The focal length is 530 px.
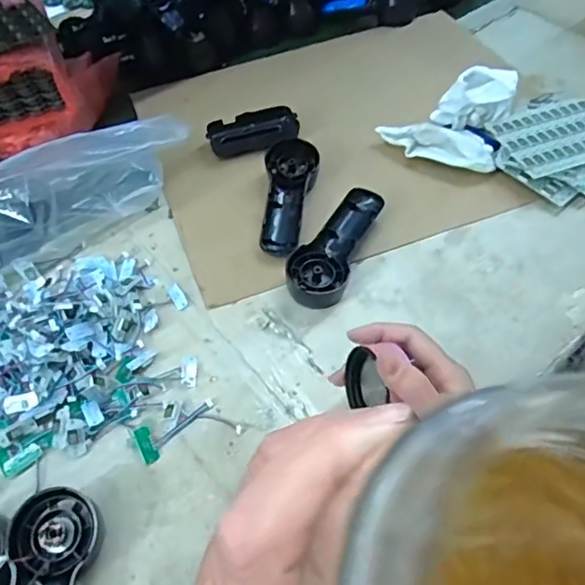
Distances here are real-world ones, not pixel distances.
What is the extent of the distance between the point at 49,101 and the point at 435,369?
20.54 inches

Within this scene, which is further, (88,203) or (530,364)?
(88,203)

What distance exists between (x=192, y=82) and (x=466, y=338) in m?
0.557

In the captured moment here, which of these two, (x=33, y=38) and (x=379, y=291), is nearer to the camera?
(x=379, y=291)

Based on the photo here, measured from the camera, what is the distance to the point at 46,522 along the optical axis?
381 millimetres

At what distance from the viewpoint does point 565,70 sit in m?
0.744

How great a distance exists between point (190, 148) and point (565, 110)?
0.455 metres

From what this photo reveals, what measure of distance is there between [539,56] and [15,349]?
777 millimetres

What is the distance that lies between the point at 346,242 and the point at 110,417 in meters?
0.277

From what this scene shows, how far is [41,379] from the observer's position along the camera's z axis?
1.487 ft

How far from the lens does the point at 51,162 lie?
1.615 feet

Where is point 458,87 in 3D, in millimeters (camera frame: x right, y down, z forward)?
(191, -236, 614)

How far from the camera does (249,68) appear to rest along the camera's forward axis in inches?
31.29

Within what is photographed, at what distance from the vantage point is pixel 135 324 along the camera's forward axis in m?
0.508

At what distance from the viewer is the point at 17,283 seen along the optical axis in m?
0.541

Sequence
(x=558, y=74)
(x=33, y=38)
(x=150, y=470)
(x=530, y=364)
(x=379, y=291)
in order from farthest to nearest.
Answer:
(x=558, y=74), (x=33, y=38), (x=379, y=291), (x=530, y=364), (x=150, y=470)

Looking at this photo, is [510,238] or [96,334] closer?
[96,334]

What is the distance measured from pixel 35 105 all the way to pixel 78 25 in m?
0.237

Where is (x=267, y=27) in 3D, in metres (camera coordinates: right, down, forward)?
(-0.038, -0.405, 0.815)

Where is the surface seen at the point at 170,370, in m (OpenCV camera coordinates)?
(-0.111, 0.071, 0.484)

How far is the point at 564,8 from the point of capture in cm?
92.6

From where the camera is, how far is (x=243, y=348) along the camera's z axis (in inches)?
19.57

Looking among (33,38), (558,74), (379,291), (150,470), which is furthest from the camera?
(558,74)
